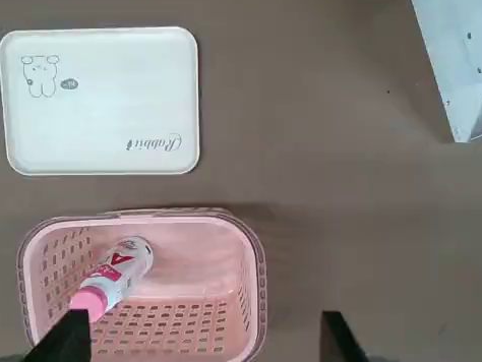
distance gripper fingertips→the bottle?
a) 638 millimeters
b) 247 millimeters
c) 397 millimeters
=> c)
